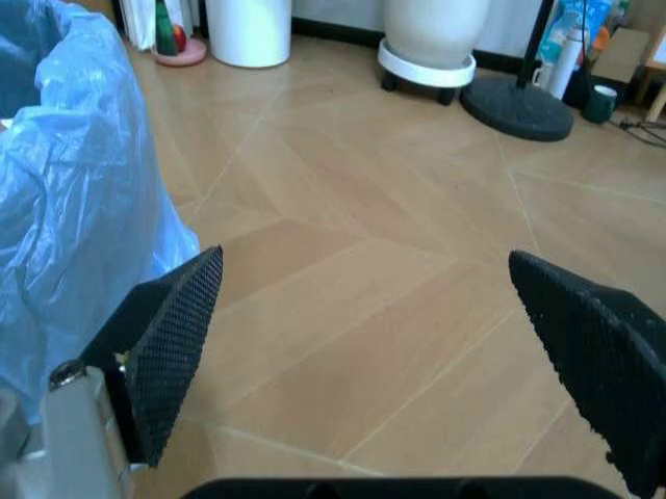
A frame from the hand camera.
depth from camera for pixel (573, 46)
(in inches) Roughly 53.6 in
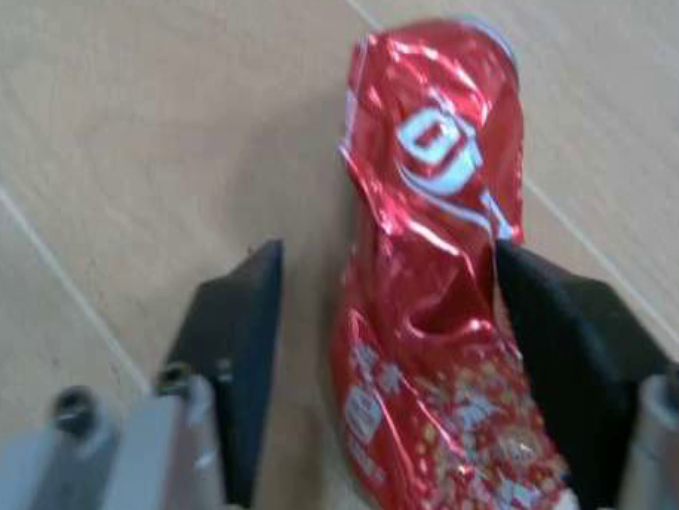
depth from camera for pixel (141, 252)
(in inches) Roughly 6.9 in
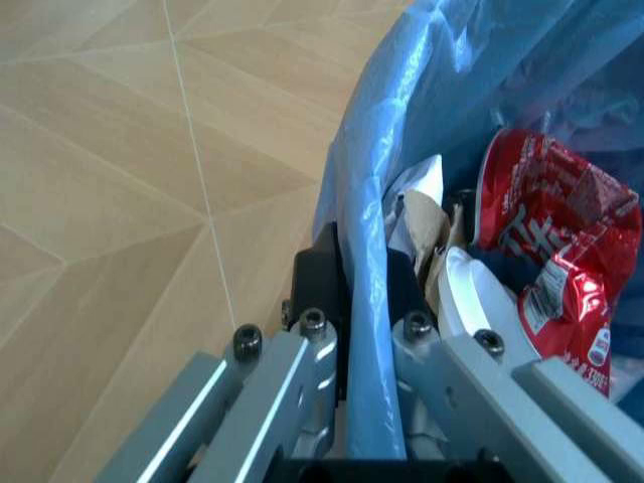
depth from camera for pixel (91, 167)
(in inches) Roughly 21.2 in
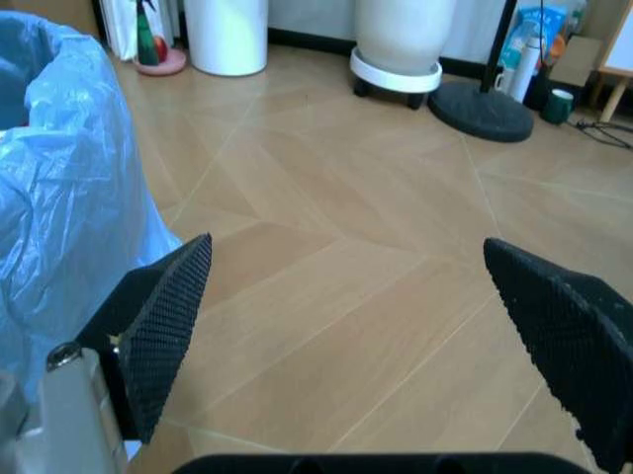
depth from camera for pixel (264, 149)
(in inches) Roughly 40.0 in
